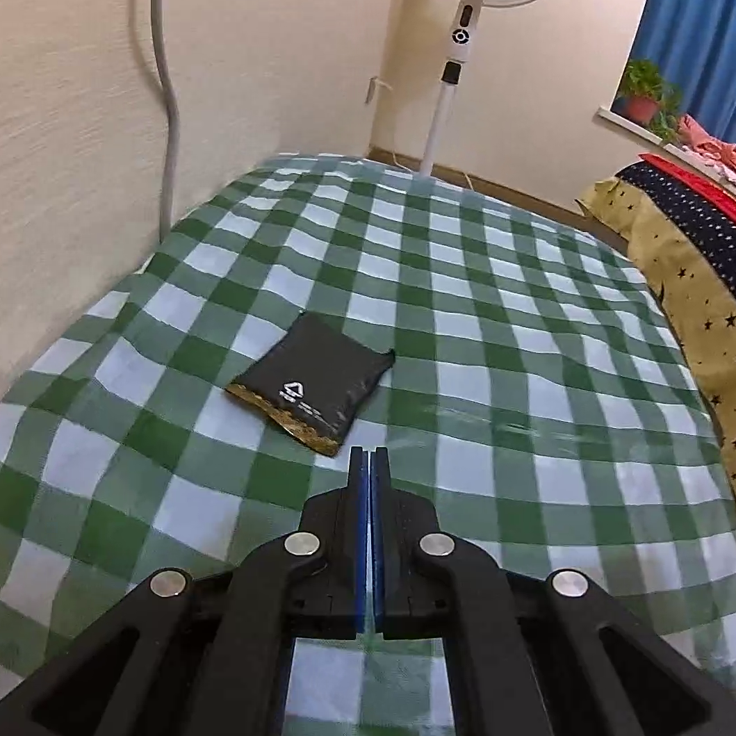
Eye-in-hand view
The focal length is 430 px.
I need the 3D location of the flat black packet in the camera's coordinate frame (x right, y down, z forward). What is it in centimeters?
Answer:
(-3.1, 1.5, 22.1)
